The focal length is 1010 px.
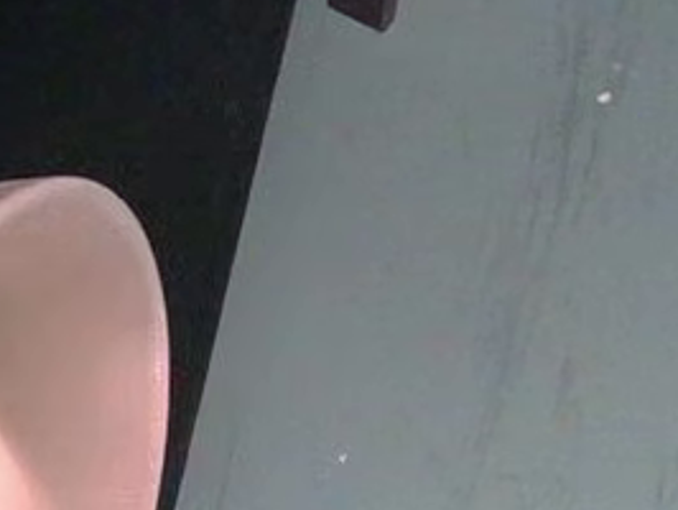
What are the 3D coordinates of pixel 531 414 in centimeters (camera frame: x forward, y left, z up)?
(79.4, -14.6, -12.4)

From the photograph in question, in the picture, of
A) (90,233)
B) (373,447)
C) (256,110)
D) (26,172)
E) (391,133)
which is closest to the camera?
(90,233)

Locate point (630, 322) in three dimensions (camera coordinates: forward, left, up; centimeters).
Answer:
(80.3, -21.9, -5.3)

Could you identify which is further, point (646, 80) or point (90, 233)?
point (646, 80)

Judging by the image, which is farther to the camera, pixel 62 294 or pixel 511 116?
pixel 511 116

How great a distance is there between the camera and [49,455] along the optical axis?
8.76 inches

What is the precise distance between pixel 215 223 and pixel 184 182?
53 mm

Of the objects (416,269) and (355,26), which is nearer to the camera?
(416,269)

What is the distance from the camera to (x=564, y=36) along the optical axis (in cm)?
86.3

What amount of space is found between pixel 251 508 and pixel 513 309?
0.26 metres

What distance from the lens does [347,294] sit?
32.82 inches

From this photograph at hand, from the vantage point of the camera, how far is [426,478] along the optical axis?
791mm

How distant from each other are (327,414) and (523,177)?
0.24 m

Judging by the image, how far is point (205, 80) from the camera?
451mm

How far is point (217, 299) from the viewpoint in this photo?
522 millimetres

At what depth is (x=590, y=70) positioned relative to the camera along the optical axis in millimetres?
854

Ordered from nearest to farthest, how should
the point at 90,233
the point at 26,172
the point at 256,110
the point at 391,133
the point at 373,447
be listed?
the point at 90,233
the point at 26,172
the point at 256,110
the point at 373,447
the point at 391,133

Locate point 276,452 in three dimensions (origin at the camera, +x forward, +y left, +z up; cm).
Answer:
(81.1, 5.1, -16.1)

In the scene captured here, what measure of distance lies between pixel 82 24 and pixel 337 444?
0.54 meters

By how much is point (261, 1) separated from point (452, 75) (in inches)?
14.92

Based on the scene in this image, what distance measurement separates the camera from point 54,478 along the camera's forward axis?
22.3cm

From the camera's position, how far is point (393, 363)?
815 millimetres

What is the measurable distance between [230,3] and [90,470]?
290 millimetres
